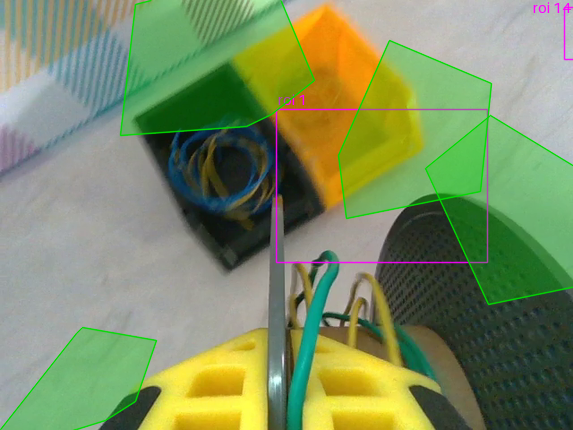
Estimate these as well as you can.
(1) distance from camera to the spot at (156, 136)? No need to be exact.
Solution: 37 cm
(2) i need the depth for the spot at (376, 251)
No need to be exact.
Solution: 37 cm
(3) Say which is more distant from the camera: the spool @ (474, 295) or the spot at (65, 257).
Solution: The spot at (65, 257)
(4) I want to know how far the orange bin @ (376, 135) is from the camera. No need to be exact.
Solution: 40 cm
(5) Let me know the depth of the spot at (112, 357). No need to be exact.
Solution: 37 cm
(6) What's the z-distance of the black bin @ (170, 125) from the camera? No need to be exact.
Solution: 38 cm
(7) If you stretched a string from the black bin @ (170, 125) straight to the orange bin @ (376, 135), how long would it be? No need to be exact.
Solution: 23 cm
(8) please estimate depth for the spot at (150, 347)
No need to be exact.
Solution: 37 cm
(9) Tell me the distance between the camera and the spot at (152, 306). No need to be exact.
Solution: 38 cm
